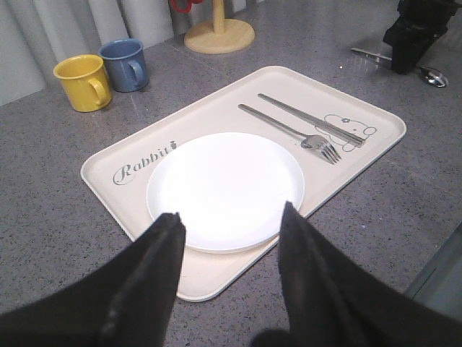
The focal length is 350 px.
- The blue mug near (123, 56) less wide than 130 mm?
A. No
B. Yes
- B. Yes
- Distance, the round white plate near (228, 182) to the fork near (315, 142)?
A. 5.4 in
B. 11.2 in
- A. 5.4 in
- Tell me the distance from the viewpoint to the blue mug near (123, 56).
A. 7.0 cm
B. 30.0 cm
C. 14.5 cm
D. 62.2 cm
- D. 62.2 cm
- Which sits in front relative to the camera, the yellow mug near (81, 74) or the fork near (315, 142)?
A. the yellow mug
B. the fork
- B. the fork
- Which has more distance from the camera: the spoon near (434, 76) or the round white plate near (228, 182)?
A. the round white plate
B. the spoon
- B. the spoon
